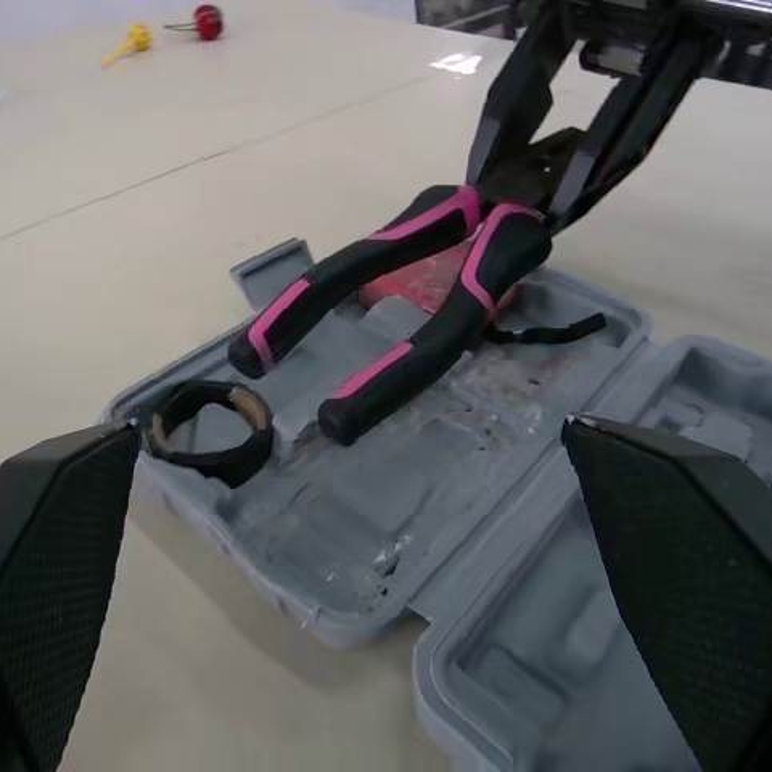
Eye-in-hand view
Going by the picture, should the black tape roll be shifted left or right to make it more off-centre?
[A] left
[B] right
A
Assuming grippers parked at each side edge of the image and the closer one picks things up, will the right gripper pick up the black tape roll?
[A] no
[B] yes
A
